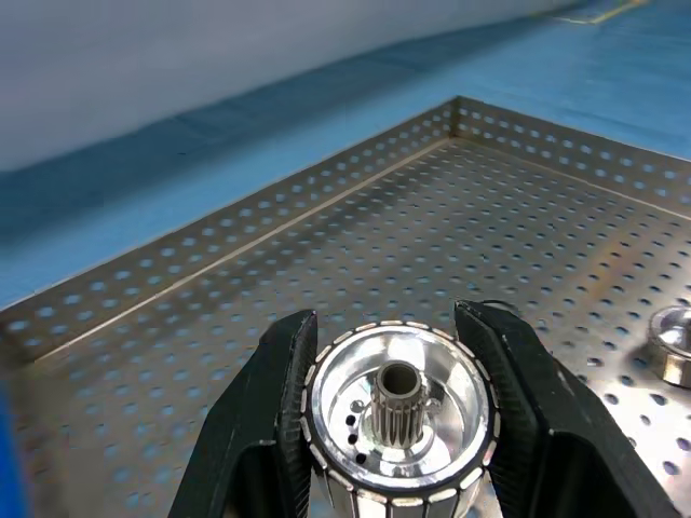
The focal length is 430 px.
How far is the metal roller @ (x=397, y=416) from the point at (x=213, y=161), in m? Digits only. 0.399
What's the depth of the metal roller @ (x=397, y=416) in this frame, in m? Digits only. 0.074
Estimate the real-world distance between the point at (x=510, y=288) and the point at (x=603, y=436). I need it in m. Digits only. 0.210
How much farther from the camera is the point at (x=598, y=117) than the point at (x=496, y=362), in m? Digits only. 0.374
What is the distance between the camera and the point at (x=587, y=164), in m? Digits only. 0.335
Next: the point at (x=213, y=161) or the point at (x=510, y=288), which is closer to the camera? point at (x=510, y=288)
